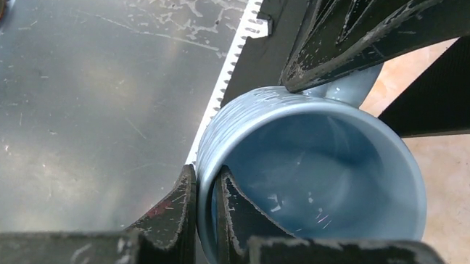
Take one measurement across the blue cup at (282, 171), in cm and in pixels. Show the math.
True size ≈ 8.0 cm
Edges: (199, 185), (408, 151)
Size in the image = √((408 − 199)² + (185 − 151)²) = 212 px
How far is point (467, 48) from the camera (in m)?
0.14
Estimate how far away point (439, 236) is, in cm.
28.7
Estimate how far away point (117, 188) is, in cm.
37.1
